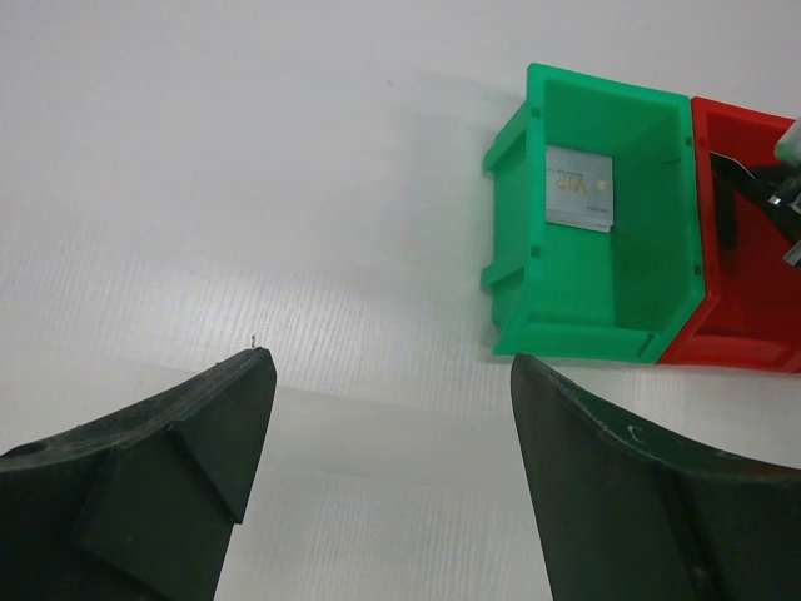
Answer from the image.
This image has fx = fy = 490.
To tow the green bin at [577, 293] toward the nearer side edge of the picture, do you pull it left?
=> No.
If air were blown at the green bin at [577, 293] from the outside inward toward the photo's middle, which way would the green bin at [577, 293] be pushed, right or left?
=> Left.
